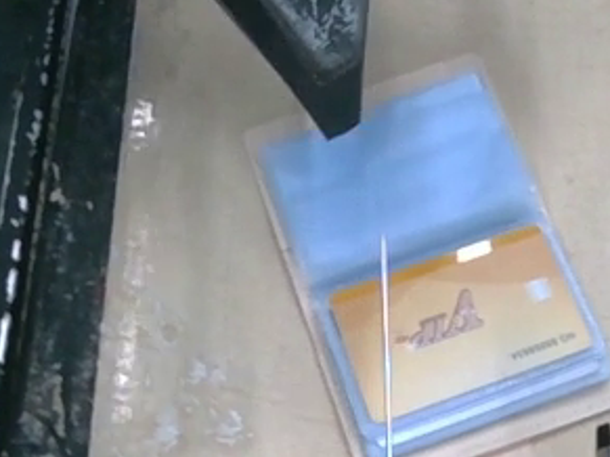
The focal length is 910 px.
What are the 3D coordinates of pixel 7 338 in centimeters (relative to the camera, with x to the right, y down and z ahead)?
(-11.4, 4.3, 36.3)

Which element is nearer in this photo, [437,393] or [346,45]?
[346,45]

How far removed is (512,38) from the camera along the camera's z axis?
0.394 metres

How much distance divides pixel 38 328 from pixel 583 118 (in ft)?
0.772

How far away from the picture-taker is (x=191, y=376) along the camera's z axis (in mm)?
351

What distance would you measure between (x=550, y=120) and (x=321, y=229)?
0.108 metres

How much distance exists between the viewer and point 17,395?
357mm

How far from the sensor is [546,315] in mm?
328

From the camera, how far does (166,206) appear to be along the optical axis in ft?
1.249

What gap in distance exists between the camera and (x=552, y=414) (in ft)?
1.066

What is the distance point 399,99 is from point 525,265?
3.40 inches

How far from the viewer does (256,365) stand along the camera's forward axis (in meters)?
0.350

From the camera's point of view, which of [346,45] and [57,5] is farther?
[57,5]

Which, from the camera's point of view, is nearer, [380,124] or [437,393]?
[437,393]

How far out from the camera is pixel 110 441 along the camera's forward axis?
1.130 feet

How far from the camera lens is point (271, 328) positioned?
1.164 ft

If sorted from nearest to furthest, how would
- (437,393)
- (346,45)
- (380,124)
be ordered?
(346,45)
(437,393)
(380,124)

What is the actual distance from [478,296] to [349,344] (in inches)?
2.03

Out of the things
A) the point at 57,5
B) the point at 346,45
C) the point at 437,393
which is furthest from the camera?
the point at 57,5

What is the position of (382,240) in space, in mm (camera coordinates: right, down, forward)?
(30, 5, 352)

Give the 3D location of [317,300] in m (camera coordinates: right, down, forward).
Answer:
(0.005, 0.028, 0.345)

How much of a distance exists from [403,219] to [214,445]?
0.367 ft

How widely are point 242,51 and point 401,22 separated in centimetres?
7.0
